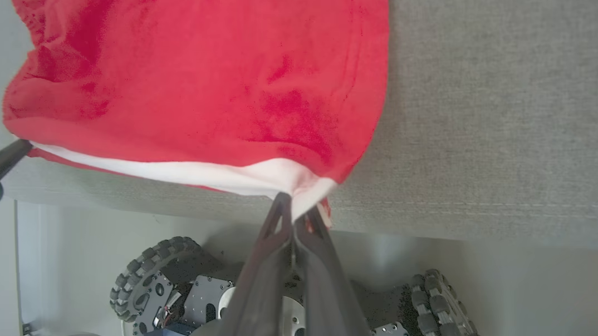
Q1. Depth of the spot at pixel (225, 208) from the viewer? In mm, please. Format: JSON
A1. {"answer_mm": 212}

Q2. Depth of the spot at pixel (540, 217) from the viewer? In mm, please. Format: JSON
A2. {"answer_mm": 133}

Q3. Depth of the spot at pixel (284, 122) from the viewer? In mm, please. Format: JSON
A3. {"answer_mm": 161}

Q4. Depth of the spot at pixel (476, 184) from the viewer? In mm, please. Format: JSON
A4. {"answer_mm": 142}

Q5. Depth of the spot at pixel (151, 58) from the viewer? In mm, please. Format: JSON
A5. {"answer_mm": 201}

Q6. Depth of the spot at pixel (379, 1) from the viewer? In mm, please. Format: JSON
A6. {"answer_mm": 153}

